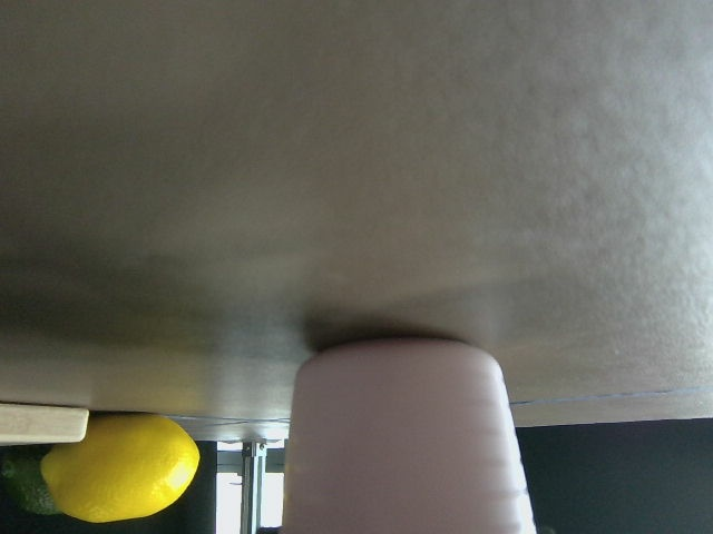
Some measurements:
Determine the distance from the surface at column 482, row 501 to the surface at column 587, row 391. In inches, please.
7.2 inches

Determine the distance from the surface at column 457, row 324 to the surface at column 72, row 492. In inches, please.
10.2 inches

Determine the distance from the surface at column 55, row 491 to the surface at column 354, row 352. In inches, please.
9.5 inches

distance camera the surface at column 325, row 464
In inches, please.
4.6 inches

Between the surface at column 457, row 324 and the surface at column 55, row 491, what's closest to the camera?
the surface at column 457, row 324

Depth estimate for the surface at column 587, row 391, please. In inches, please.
10.5 inches

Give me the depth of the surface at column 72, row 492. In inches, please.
10.8 inches

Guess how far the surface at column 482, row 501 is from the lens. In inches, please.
4.3 inches

